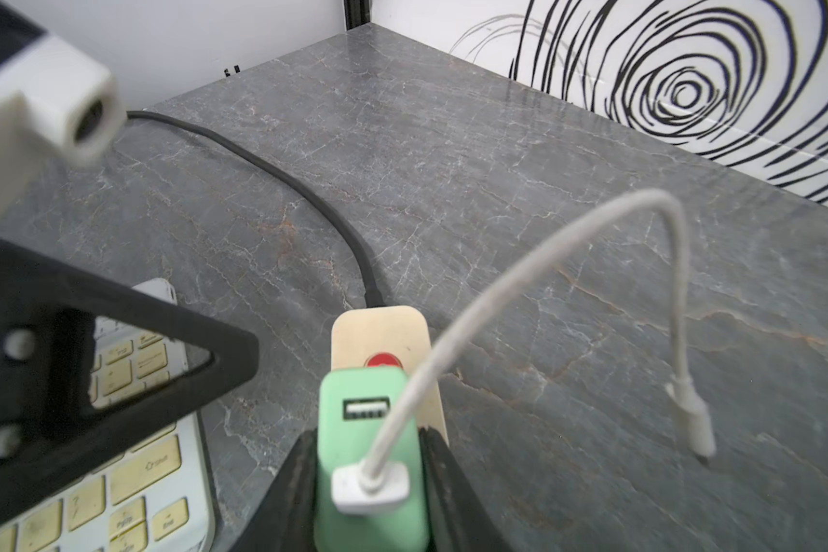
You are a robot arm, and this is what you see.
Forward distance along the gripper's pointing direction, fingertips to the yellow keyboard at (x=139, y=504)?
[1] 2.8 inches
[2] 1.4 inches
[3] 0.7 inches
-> [3]
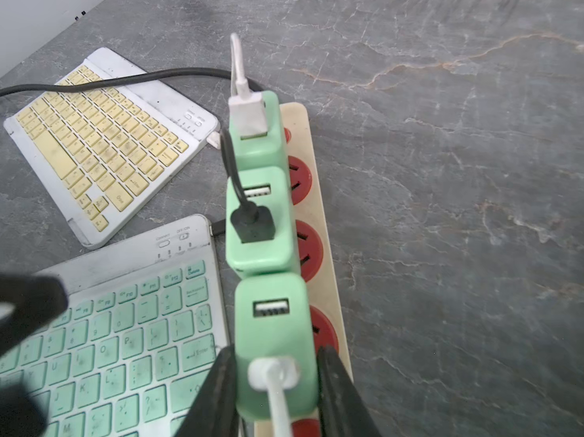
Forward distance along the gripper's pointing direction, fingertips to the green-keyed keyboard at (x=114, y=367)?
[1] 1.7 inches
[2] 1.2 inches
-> [1]
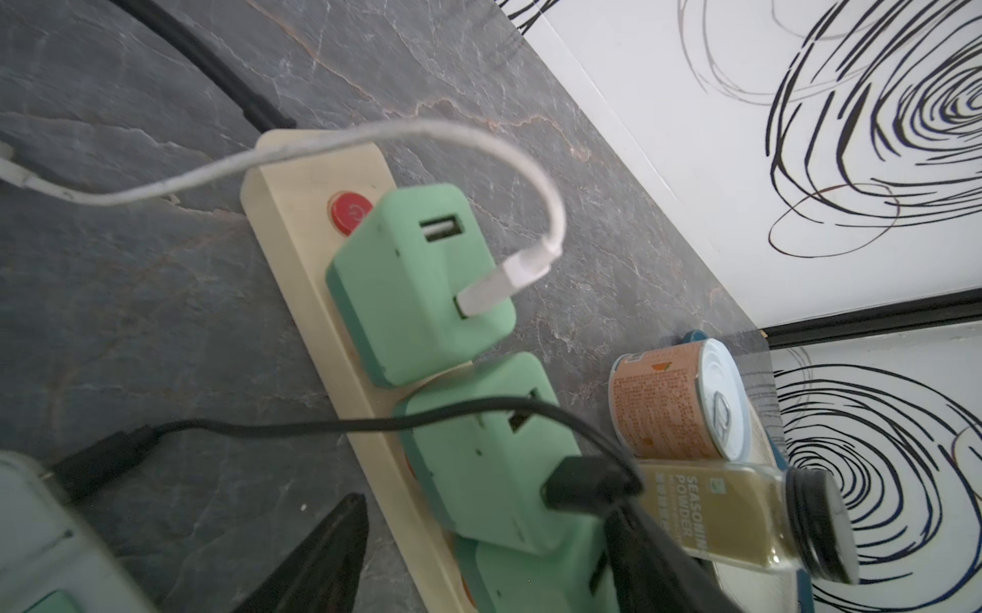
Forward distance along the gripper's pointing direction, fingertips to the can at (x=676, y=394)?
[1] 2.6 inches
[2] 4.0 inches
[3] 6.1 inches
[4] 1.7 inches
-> [2]
